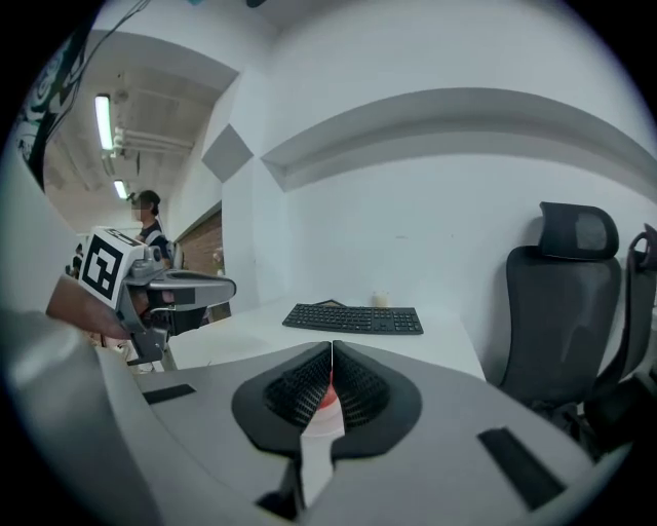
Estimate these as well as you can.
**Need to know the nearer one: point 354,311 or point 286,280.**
Point 354,311

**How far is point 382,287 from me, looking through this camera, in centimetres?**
Around 60.3 cm

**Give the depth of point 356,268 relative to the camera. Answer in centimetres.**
Around 65.1 cm

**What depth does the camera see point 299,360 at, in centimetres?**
Around 8.1 cm

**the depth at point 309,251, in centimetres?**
Around 76.8 cm

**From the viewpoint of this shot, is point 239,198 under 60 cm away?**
Nope

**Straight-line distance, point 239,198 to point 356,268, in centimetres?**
Around 72.8 cm

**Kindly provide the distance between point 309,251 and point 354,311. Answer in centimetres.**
Around 38.3 cm

